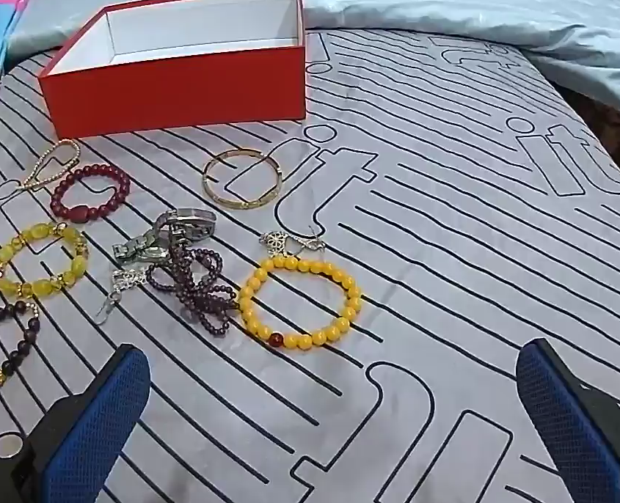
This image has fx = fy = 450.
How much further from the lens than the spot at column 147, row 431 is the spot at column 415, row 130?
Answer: approximately 156 millimeters
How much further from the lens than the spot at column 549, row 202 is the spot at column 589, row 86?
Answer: approximately 200 millimeters
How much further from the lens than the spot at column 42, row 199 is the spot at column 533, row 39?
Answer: approximately 176 millimeters
